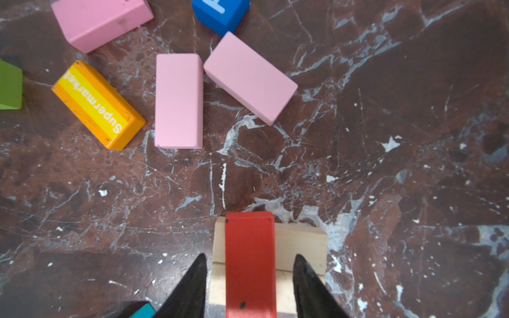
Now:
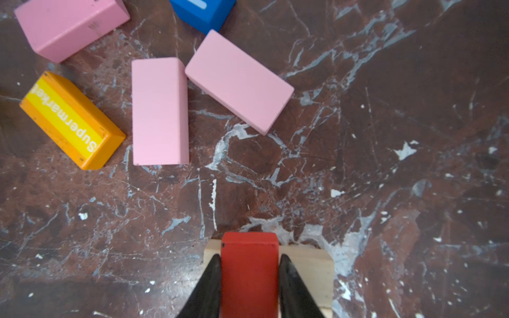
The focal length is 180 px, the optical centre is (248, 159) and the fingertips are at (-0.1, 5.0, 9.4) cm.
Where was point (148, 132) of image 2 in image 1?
[169, 118]
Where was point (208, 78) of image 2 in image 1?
[225, 73]
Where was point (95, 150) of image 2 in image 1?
[120, 131]
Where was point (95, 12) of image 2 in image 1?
[125, 10]
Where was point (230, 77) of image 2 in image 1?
[243, 73]
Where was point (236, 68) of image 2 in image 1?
[249, 66]
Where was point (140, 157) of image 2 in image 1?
[160, 139]
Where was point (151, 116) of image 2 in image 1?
[172, 104]
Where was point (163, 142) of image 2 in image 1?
[182, 127]
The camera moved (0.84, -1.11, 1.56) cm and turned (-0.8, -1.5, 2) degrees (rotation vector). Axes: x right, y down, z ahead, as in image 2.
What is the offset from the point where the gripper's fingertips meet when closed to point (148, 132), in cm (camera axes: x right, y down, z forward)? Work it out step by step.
Same point in image 1: (169, 118)
Lens distortion: small
With the camera's turn undone = (169, 118) rotated by (0.8, 1.5, -2) degrees = (173, 119)
Parallax in x = 173 - 148 = 25 px
Pixels from centre = 173 - 248 = -75 px
Depth = (focal length * move right - pixels from centre * move ahead) / parallax = (180 * 0.84 - (-75) * 1.56) / 25 = (151.2 - (-117)) / 25 = 268.2 / 25 = 10.7 cm
Right of the camera = (x - centre x) * depth / focal length = (148 - 248) * 10.7 / 180 = -5.9 cm
Down from the camera = (y - centre y) * depth / focal length = (132 - 159) * 10.7 / 180 = -1.6 cm
From the fingertips = (right, down, depth) - fingertips = (-5.9, -1.6, 10.7) - (-0.1, 5.0, 9.4) = (-5.8, -6.6, 1.3) cm
Between the fingers? no
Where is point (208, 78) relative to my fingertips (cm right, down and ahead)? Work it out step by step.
Same point in image 1: (225, 73)
Lens distortion: small
With the camera's turn undone = (225, 73) rotated by (0.8, 1.5, -2) degrees = (227, 71)
Parallax in x = 227 - 208 = 19 px
Pixels from centre = 227 - 248 = -21 px
Depth = (focal length * move right - pixels from centre * move ahead) / parallax = (180 * 0.84 - (-21) * 1.56) / 19 = (151.2 - (-32.76)) / 19 = 183.96 / 19 = 9.7 cm
Right of the camera ~ -2.2 cm
Down from the camera ~ -4.1 cm
From the fingertips = (right, down, depth) - fingertips = (-2.2, -4.1, 9.7) - (-0.1, 5.0, 9.4) = (-2.1, -9.1, 0.3) cm
Between the fingers? no
